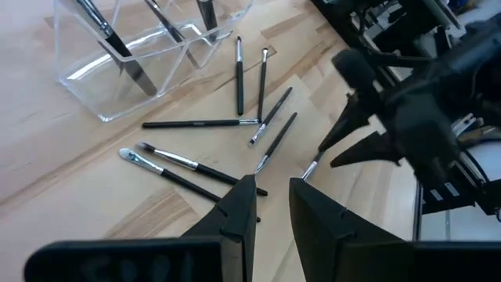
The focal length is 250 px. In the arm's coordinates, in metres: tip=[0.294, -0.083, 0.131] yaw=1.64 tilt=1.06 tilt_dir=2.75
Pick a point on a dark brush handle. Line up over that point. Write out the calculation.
Dark brush handle: at (204, 169)
Where the gripper would land: (162, 235)
Offset right in the image ~ 0.026 m
Offset up in the image ~ 0.062 m
Image right, in the arm's axes = (cos(yaw), sin(yaw)) = (cos(1.64), sin(1.64)) = (-0.069, 0.998)
Image up, in the arm's axes = (-sin(yaw), cos(yaw)) = (-0.998, -0.069)
Move = offset right * image right + offset up * image up = 0.026 * (-0.069, 0.998) + 0.062 * (-0.998, -0.069) = (-0.064, 0.022) m
New position = tip + move = (0.294, -0.083) + (-0.064, 0.022) = (0.230, -0.061) m
Distance to move = sqrt((-0.064)**2 + 0.022**2) = 0.068 m
Lined up before the move (within 0.02 m)? 0.068 >= 0.02, so no
